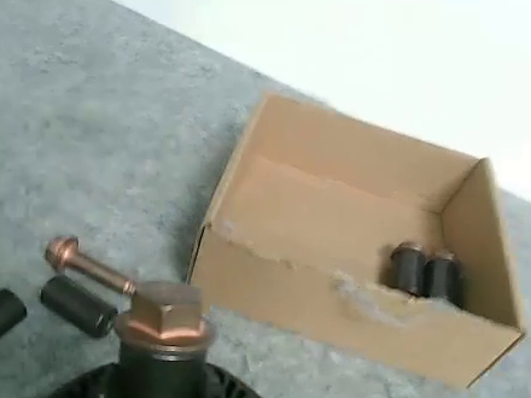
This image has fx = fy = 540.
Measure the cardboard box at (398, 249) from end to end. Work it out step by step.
Actual size: about 14.9 cm
Edge pixels: (216, 190), (515, 287)
Apparent size = sqrt((515 - 216)^2 + (287 - 190)^2) = 314 px
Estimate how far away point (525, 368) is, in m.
0.292
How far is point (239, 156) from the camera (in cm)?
29.1
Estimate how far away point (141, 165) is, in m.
0.357
